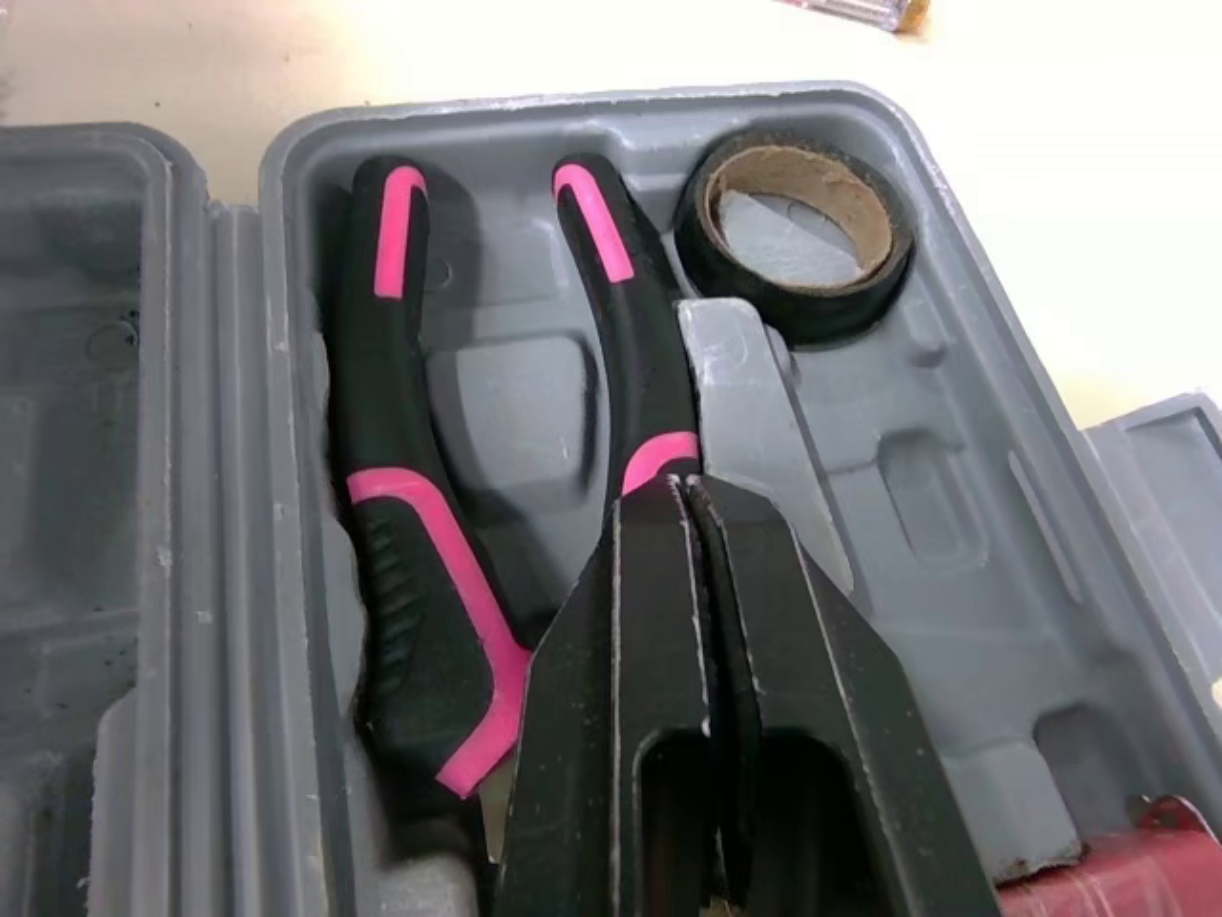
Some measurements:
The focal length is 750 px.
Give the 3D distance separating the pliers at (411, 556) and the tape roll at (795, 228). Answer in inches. 3.5
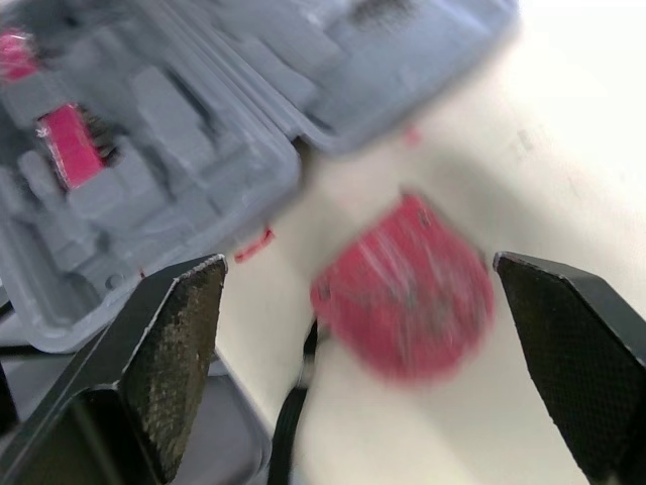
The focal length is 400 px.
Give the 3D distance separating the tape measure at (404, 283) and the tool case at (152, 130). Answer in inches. 5.4
